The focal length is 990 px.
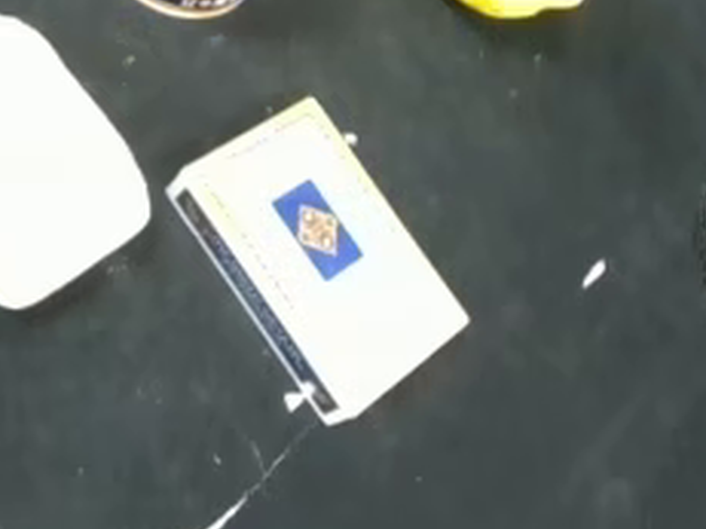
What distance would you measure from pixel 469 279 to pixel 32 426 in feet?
0.564

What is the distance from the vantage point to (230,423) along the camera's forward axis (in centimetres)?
30.8

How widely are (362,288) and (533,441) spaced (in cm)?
9.1

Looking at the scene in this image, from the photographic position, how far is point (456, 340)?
0.363m

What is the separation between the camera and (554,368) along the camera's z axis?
38.2 centimetres

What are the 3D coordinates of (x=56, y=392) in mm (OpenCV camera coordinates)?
(-87, 38, 283)

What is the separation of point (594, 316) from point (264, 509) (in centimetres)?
16.5

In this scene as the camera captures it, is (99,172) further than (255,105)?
No

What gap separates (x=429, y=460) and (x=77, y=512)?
0.401ft

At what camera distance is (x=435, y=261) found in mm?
370

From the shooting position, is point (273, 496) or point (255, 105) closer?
point (273, 496)

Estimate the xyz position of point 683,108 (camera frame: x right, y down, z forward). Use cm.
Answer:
(15.0, -7.2, 47.1)

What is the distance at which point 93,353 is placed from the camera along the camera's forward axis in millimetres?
292

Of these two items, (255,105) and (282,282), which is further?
(255,105)

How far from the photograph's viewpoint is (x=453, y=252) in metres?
0.376

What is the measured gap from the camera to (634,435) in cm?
39.0

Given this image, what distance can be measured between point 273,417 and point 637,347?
0.165 m

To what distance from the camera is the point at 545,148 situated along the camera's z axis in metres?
0.417

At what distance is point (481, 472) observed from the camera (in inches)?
13.75

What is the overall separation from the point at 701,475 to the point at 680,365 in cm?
4.4

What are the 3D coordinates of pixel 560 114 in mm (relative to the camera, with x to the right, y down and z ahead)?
(87, -64, 430)
